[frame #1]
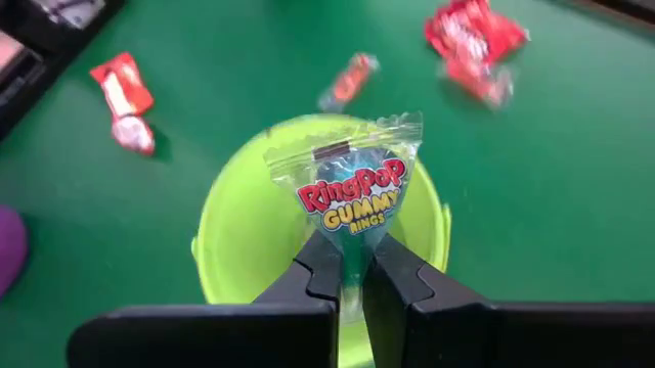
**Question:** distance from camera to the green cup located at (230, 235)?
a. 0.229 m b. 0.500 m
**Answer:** a.

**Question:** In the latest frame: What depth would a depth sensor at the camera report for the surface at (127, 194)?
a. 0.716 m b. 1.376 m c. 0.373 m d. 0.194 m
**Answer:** c.

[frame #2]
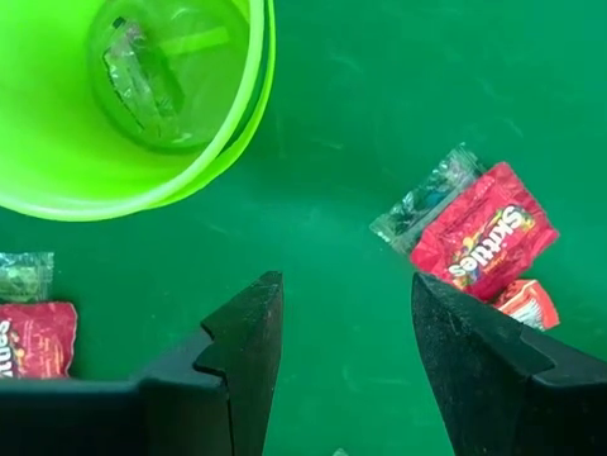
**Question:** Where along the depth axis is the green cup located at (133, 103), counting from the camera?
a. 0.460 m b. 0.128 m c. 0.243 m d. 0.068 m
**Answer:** c.

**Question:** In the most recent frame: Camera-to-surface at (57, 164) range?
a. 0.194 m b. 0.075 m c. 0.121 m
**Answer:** a.

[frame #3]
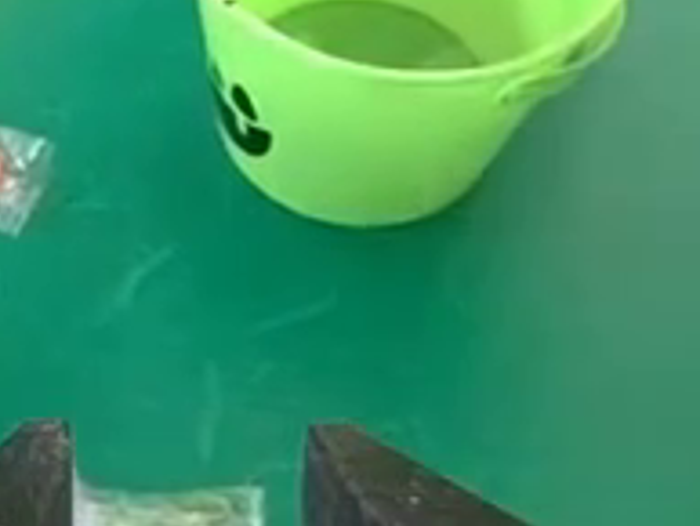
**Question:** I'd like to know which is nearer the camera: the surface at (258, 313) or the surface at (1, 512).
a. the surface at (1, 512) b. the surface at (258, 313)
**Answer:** a.

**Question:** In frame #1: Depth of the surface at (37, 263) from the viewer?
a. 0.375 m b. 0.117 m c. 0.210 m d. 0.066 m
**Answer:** a.

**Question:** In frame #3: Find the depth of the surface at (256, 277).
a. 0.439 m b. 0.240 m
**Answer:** a.

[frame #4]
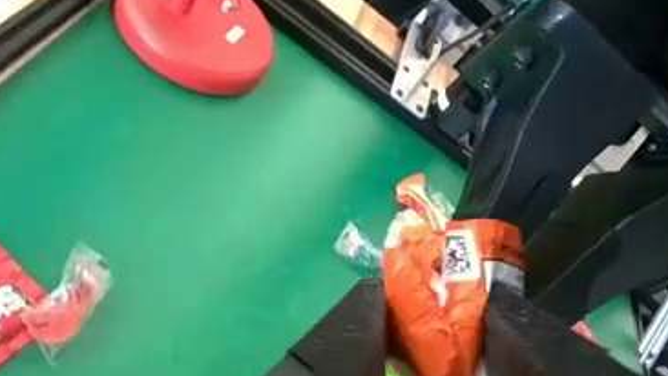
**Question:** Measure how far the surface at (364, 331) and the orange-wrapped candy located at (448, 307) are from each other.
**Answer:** 0.018 m.

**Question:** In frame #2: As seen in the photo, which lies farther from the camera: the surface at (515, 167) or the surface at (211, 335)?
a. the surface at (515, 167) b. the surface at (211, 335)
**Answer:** a.

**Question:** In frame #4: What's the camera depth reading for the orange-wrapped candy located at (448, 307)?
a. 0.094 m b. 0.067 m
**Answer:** a.

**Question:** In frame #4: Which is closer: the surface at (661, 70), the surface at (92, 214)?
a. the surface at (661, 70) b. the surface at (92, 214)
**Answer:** a.

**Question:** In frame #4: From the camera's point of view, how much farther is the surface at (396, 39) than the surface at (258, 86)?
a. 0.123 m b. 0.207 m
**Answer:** b.

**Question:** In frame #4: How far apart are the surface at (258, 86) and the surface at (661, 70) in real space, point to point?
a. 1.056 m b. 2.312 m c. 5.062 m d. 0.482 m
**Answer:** d.

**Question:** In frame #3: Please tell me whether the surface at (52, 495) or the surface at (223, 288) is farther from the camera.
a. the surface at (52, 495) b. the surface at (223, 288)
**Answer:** b.

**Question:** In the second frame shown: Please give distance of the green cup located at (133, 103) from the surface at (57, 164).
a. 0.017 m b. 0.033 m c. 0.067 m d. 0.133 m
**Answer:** c.

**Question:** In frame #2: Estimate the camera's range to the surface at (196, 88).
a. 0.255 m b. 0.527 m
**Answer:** a.

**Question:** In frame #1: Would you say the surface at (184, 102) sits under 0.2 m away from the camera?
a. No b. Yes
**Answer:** a.

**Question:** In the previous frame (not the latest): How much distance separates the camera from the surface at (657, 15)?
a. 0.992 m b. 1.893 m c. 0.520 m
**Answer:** c.

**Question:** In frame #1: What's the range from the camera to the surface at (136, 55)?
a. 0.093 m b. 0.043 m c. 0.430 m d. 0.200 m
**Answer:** c.

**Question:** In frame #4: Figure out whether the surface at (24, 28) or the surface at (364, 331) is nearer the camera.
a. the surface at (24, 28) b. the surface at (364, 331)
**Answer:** b.

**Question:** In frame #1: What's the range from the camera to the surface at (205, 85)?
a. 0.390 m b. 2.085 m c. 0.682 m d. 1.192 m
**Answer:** a.

